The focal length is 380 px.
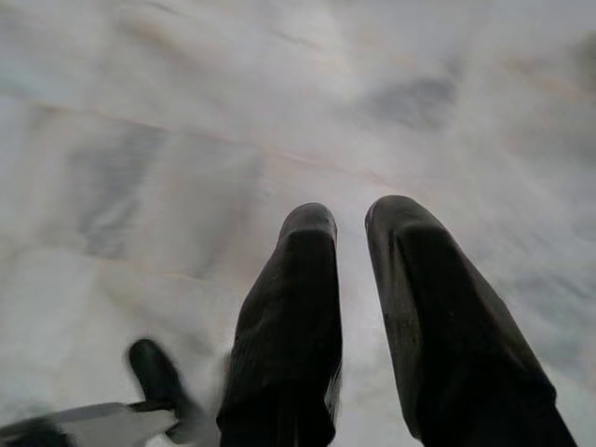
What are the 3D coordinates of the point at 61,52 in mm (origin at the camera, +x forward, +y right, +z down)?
(828, -529, -369)

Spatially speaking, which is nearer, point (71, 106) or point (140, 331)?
point (140, 331)

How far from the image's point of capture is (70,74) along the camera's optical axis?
2.689 feet

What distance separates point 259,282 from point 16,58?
1.057 metres

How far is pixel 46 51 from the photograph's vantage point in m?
0.832

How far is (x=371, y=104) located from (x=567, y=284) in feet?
1.413

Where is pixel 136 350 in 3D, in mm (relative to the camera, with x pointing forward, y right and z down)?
(582, -256, 203)

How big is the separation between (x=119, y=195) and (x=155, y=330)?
0.250 meters

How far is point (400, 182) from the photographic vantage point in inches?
24.36

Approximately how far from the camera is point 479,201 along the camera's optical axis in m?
0.614

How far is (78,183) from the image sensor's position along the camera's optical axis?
2.371 feet

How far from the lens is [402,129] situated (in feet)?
2.037

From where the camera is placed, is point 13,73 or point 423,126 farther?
point 13,73

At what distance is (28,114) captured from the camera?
0.816 meters

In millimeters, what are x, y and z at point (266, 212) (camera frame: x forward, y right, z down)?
(635, -57, -11)

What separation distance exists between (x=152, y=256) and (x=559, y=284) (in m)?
0.673

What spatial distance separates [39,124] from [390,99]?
0.734 m

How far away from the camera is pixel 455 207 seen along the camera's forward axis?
0.614 metres

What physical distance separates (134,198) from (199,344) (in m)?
0.279

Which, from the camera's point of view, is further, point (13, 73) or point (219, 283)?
point (13, 73)

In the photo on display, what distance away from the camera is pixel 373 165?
0.622m
